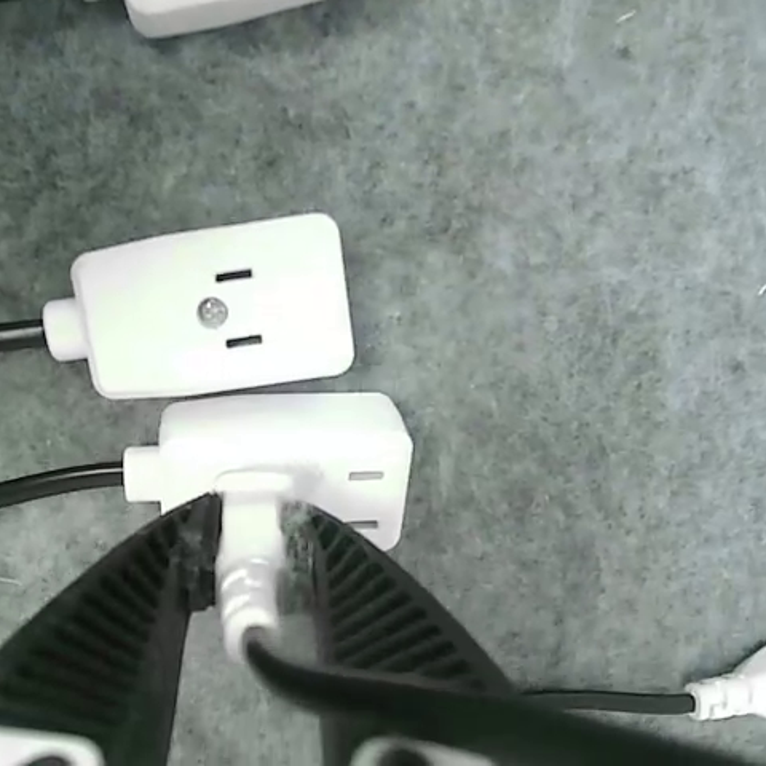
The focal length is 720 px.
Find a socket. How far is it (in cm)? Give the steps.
Position in the image: (347, 455)
Opposite edges: (158, 432), (408, 476)
Span in pixels = √((408 - 158)² + (476 - 432)²) = 254 px
Real span ≈ 5.0 cm
Depth = focal length · real span / span in pixels = 720 · 5.0 / 254 = 14.2 cm
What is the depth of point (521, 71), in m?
0.135
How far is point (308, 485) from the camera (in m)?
0.140
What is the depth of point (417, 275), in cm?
14.2
